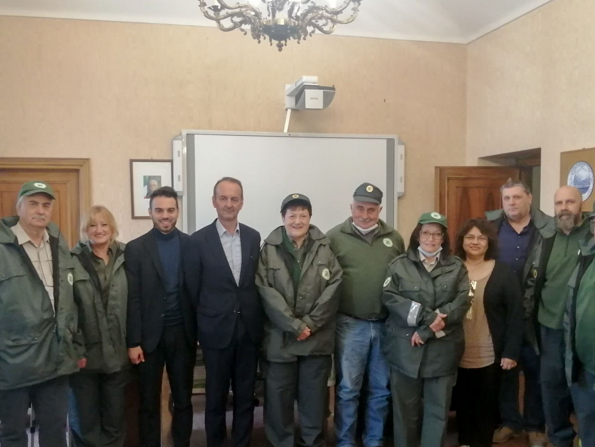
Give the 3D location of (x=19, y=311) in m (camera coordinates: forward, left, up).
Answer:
(2.44, 1.14, -0.36)

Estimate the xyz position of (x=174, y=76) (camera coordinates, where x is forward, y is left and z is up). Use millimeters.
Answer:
(4963, 1002, 1193)

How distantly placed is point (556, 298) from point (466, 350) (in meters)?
0.52

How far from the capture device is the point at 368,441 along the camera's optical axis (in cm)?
319

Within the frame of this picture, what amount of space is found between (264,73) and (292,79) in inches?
9.7

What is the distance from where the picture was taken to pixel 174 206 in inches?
111

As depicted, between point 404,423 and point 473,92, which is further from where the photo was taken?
point 473,92

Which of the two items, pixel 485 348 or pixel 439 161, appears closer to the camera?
pixel 485 348

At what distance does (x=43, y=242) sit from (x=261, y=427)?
6.13 ft

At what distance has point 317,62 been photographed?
523 cm

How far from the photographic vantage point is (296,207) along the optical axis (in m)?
2.95

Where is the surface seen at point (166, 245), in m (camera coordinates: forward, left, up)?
(2.85, 0.62, -0.10)

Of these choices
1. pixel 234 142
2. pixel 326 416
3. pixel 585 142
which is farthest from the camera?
pixel 234 142

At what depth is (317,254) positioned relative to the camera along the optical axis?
2952 mm

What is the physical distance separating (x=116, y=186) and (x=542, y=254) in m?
3.24

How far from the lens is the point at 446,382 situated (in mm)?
2903

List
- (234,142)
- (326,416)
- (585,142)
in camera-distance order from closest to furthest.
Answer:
1. (326,416)
2. (585,142)
3. (234,142)

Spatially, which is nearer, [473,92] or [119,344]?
[119,344]

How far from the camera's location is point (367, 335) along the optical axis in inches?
121

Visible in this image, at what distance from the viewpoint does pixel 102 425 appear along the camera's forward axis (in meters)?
2.82

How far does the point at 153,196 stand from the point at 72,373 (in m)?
0.87

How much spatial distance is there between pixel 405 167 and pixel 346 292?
2.60 metres

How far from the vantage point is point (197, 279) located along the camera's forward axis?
2.82 metres
